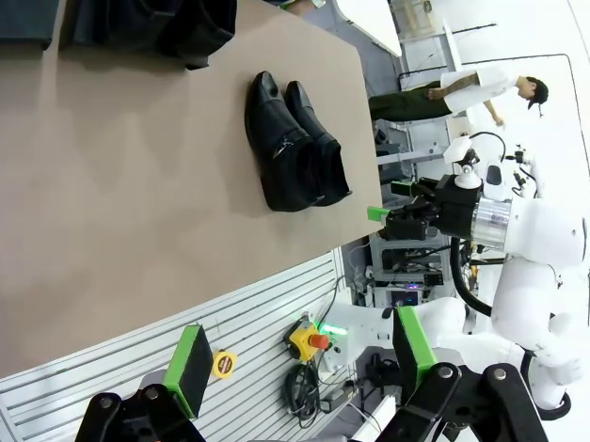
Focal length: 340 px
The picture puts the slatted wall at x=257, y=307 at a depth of 795 mm.
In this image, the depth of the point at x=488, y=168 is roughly 453 mm.
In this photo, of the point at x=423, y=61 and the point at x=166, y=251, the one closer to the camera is the point at x=166, y=251.
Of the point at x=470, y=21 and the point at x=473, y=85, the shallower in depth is the point at x=473, y=85.
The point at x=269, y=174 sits 612 mm from the camera.
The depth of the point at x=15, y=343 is 281 mm.
